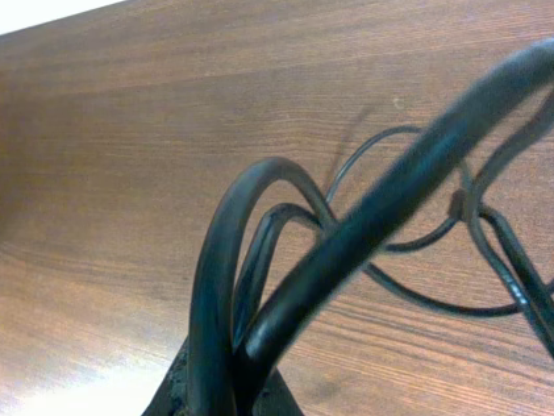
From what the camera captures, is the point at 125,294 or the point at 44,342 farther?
the point at 44,342

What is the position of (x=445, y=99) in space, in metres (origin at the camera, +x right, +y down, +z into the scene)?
(0.149, -0.097, 0.397)

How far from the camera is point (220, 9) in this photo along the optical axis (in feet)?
1.762

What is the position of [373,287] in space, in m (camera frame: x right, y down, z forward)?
(0.084, 0.071, 0.392)

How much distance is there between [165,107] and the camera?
54.5 cm

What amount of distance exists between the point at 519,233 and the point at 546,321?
6.7 cm

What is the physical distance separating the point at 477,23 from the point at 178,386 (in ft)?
1.415

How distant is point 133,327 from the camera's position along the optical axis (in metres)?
0.497

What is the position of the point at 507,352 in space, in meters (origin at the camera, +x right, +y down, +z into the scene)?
(0.172, 0.109, 0.342)

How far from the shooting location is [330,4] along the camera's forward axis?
46.9 centimetres

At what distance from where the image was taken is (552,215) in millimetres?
347

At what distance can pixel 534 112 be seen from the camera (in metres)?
0.366

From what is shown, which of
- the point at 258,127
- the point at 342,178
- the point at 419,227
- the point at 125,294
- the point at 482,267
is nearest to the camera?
the point at 482,267

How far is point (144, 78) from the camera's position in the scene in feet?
1.883

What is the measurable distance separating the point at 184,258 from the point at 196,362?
426 mm

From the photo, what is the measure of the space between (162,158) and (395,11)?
309 millimetres

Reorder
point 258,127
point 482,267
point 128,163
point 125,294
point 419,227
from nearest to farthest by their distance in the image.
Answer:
point 482,267 < point 419,227 < point 258,127 < point 125,294 < point 128,163

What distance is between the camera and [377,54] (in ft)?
1.423

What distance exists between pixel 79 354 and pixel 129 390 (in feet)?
0.315

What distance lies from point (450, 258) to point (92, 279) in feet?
1.393

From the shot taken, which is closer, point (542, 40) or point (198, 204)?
point (542, 40)

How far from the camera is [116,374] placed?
494mm

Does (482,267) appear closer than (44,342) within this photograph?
Yes
